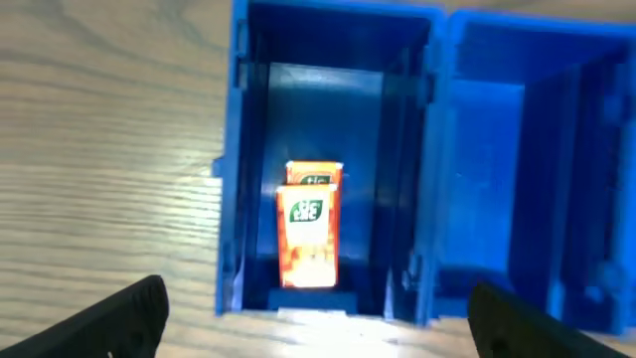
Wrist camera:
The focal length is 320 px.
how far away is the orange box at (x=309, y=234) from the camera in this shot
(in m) Roughly 0.196 meters from the viewpoint.
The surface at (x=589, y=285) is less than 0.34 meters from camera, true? yes
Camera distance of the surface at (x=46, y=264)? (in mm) It's about 224 millimeters away.
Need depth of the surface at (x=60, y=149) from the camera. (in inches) 8.8 inches, roughly.
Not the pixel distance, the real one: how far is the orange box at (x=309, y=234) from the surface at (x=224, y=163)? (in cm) It's about 7.6 centimeters.
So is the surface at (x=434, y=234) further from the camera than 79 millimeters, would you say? yes
